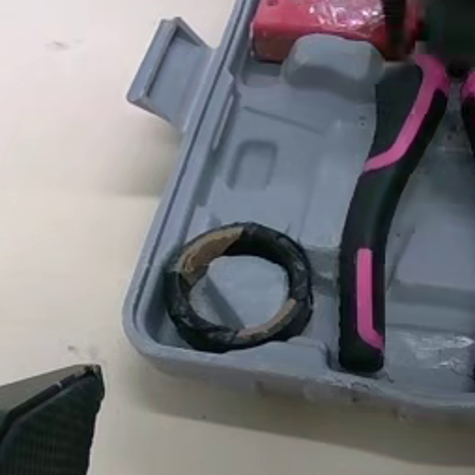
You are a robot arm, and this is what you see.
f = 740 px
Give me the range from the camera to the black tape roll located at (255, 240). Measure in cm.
Maybe 22.2 cm.
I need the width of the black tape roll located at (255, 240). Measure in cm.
Maybe 4.2 cm.
